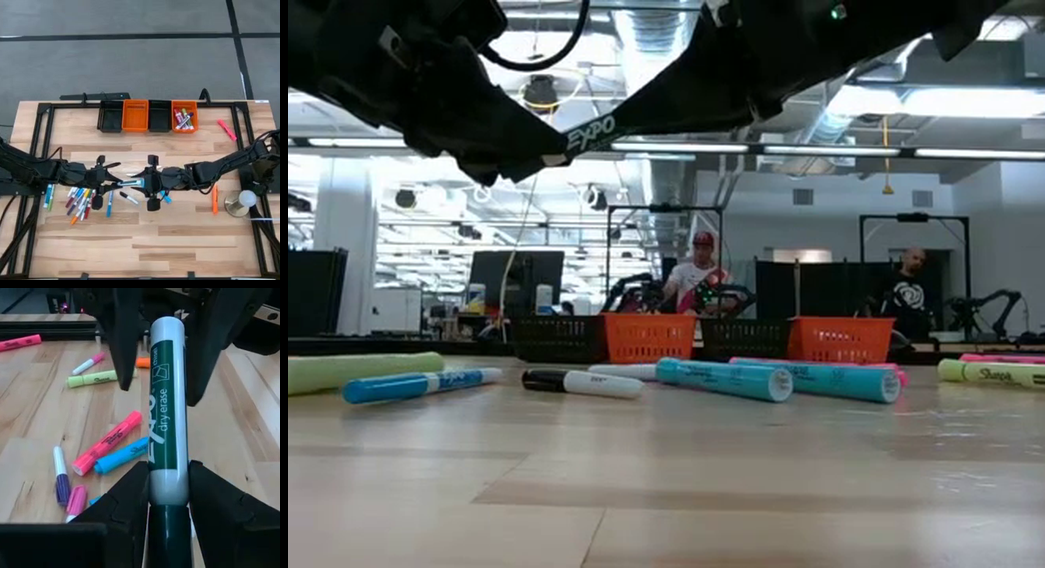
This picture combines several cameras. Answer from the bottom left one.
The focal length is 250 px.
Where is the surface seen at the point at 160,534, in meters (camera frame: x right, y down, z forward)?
(0.007, 0.037, 0.087)

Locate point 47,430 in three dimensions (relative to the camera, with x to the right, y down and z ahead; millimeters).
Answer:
(-128, 4, 350)

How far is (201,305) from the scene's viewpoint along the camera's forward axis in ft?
0.51

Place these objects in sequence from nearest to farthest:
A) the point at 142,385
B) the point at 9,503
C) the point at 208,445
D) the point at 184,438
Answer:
the point at 184,438, the point at 9,503, the point at 208,445, the point at 142,385

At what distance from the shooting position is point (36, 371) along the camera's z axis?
0.48 m

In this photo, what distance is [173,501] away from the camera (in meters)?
0.09

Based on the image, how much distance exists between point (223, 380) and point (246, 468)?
0.20m

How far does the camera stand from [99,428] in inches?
13.89

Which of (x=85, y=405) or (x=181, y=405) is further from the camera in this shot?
(x=85, y=405)

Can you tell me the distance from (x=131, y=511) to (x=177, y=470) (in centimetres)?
3.7

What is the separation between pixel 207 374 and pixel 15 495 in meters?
0.24

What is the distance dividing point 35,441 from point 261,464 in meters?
0.29

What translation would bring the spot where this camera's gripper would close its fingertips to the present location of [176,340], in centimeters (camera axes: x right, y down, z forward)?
(0.5, -6.3, 1.3)

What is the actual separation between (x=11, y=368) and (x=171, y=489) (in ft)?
1.60

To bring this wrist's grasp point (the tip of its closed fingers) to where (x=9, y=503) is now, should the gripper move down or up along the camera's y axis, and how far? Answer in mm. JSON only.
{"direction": "down", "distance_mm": 59}

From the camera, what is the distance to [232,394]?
411 mm

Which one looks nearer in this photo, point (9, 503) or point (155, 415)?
point (155, 415)

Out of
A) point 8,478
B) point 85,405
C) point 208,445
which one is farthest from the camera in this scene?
point 85,405

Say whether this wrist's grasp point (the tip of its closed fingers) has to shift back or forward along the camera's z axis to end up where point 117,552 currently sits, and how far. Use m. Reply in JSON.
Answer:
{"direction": "back", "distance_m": 0.069}

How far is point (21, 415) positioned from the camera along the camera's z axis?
14.84 inches

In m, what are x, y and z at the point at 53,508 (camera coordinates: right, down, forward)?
(-0.088, 0.083, 0.260)

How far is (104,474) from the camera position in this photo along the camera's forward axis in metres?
0.29

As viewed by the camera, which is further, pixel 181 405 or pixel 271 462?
pixel 271 462

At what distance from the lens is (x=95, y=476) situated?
0.29 m

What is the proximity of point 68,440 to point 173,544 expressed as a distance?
27.2cm

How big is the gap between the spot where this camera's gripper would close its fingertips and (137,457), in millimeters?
198

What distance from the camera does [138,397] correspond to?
0.41 meters
